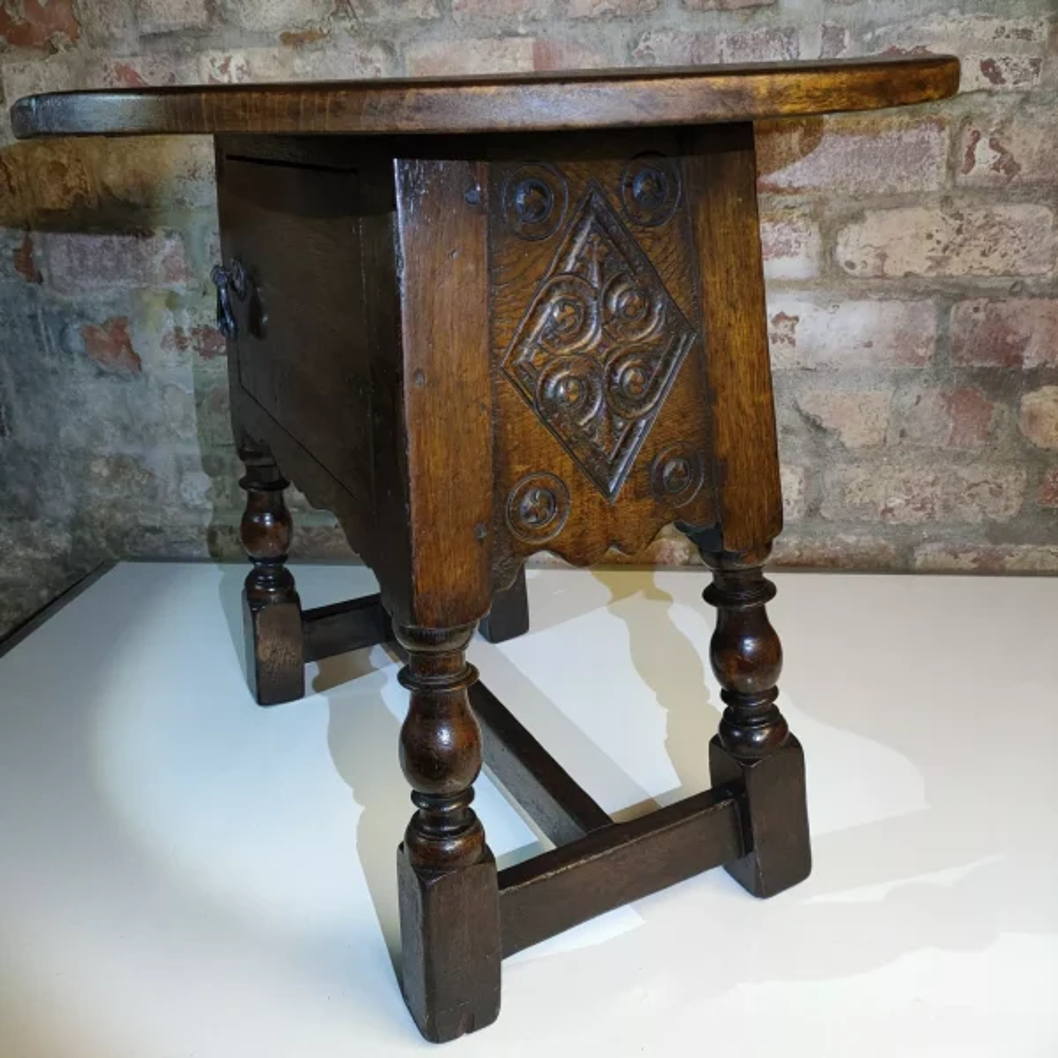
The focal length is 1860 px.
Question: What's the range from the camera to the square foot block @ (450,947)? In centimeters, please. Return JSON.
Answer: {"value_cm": 112.3}

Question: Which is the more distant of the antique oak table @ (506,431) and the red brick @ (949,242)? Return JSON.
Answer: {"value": "red brick"}

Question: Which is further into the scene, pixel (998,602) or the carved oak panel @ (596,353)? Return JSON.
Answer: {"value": "pixel (998,602)"}

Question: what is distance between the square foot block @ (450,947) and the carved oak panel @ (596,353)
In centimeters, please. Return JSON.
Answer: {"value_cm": 36.8}

